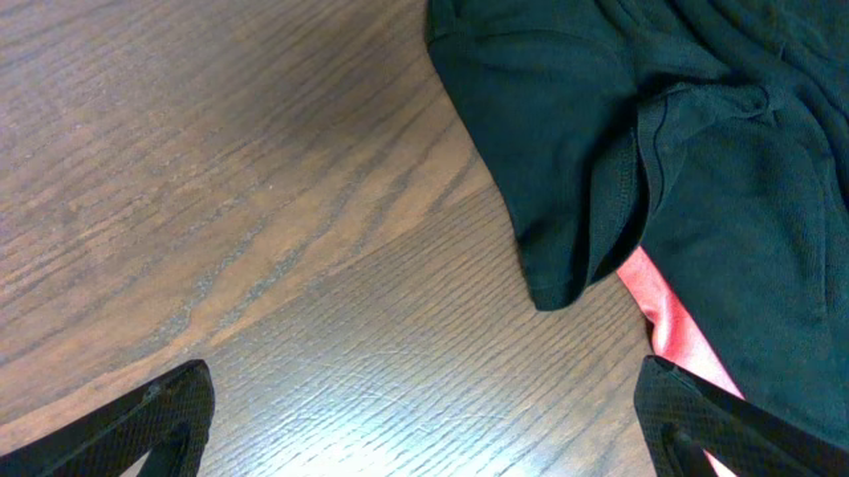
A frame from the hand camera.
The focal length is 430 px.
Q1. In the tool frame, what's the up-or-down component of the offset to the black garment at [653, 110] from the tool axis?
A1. Estimate: 1.4 inches up.

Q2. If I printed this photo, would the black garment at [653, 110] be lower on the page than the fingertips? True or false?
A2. False.

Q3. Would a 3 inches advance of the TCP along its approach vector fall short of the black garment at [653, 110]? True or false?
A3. true

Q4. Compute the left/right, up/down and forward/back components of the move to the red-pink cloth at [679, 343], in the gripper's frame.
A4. In the gripper's own frame, the offset from the fingertips to the red-pink cloth at [679, 343] is 5.9 inches to the right, 3.5 inches down and 5.1 inches forward.

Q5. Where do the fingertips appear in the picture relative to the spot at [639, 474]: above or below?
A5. The fingertips appear above the spot at [639, 474] in the picture.

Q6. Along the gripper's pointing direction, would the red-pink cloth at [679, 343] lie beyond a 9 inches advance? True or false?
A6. false

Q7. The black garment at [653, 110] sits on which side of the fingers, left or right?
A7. That's right.

